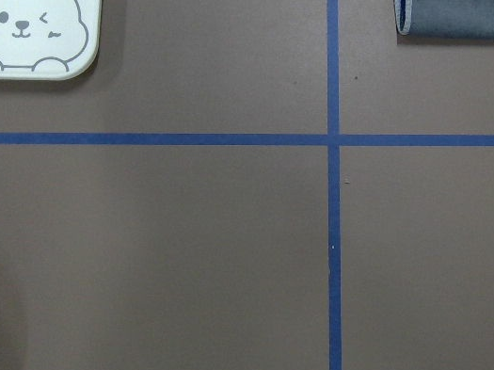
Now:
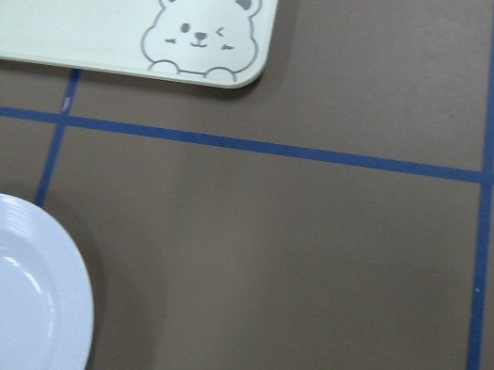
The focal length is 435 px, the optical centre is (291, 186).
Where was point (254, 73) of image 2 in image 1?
[87, 60]
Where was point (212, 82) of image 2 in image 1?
[41, 75]
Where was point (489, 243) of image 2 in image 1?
[341, 202]
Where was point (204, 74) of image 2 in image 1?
[32, 68]
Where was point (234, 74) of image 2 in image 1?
[66, 64]
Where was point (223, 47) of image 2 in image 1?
[49, 35]
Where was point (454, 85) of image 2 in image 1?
[294, 50]
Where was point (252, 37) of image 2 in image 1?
[80, 20]
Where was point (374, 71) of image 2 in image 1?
[213, 44]
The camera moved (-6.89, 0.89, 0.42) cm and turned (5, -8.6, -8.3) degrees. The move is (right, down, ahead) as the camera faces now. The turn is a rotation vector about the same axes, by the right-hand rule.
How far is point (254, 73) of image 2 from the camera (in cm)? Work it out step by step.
Same point in image 1: (87, 60)
Lens distortion: small
Without the rotation = (87, 60) rotated by (-5, 8.6, 8.3) degrees = (181, 84)
Shift in x = 181 - 254 = -73 px
Pixels from centre = 181 - 291 = -110 px
Depth = (focal length * move right - pixels from centre * move ahead) / shift = (435 * (-6.89) - (-110) * 0.42) / (-73) = (-2997.15 - (-46.2)) / (-73) = -2950.95 / (-73) = 40.4 cm
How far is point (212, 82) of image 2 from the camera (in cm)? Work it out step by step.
Same point in image 1: (41, 75)
Lens distortion: small
Without the rotation = (41, 75) rotated by (-5, 8.6, 8.3) degrees = (139, 93)
Shift in x = 139 - 212 = -73 px
Pixels from centre = 139 - 291 = -152 px
Depth = (focal length * move right - pixels from centre * move ahead) / shift = (435 * (-6.89) - (-152) * 0.42) / (-73) = (-2997.15 - (-63.84)) / (-73) = -2933.31 / (-73) = 40.2 cm
